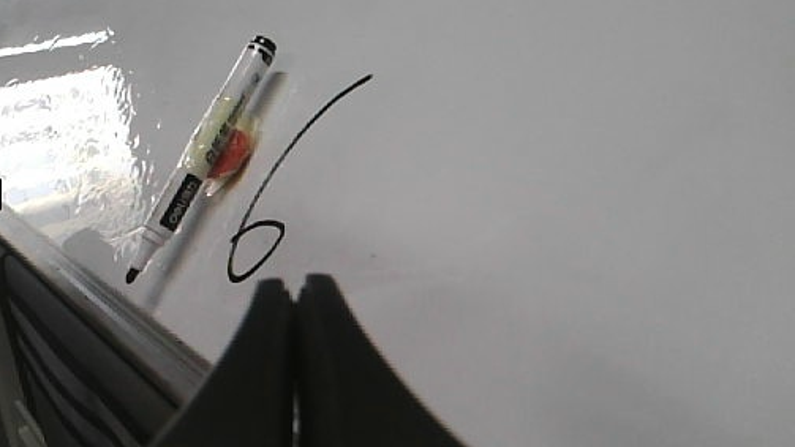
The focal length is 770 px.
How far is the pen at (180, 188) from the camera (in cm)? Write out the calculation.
Real size ≈ 13.9 cm
Edge pixels: (127, 280), (268, 38)
Apparent size = √((268 − 127)² + (280 − 38)²) = 280 px
Depth = focal length × real size ÷ apparent size = 770 × 13.9 ÷ 280 = 38.2 cm
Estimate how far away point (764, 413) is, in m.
0.18
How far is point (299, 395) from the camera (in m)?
0.09
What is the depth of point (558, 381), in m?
0.22
